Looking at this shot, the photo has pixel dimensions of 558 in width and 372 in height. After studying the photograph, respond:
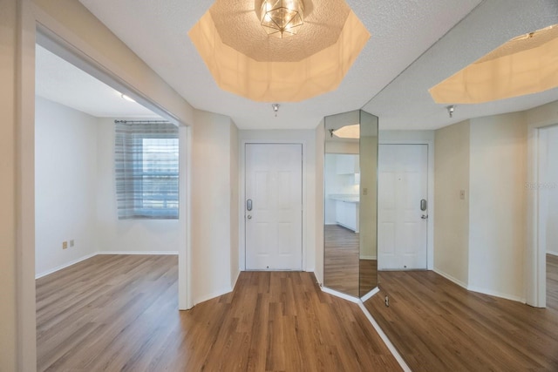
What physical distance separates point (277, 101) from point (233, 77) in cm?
49

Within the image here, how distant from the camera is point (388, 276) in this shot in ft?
6.37

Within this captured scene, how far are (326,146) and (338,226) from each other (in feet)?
3.46

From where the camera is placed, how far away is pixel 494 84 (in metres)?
1.06

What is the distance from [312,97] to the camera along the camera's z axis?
2.03 m

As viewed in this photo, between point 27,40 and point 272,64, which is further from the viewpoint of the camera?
point 272,64

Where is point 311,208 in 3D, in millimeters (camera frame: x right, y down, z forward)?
(529, 366, 3277)

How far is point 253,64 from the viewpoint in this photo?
2045mm

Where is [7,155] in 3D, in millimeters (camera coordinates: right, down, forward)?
(-975, -110, 728)

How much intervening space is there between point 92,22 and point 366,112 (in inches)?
90.6

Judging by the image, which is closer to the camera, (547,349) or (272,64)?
(547,349)

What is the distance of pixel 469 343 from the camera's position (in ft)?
3.65

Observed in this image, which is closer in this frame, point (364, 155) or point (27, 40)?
point (27, 40)

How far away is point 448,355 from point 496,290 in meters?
0.47

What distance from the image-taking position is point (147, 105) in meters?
1.74

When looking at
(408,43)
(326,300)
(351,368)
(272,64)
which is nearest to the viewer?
(408,43)

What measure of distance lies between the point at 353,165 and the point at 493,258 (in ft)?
4.78

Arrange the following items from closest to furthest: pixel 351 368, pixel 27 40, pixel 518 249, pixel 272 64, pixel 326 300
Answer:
pixel 27 40 < pixel 518 249 < pixel 351 368 < pixel 272 64 < pixel 326 300

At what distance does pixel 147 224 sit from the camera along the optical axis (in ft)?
13.0

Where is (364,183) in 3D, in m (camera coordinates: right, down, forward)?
(0.97, -0.03, 2.29)

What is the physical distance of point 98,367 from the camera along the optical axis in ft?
5.13

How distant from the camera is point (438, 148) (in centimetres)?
155

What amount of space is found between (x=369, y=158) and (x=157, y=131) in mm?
3727
